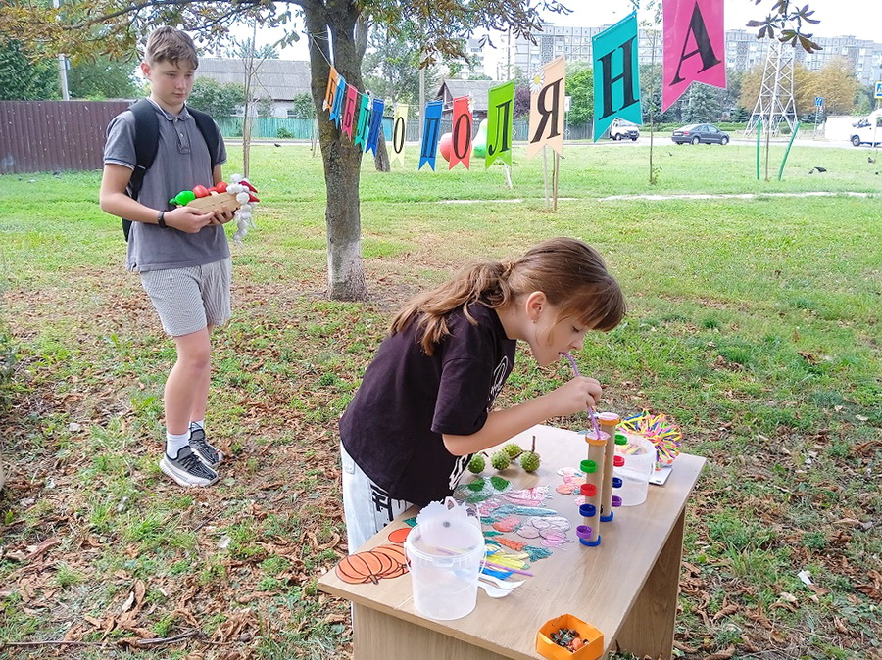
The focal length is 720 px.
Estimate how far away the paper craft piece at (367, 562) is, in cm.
144.7
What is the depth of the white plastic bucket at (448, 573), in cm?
130.4
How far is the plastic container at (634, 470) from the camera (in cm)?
183.7
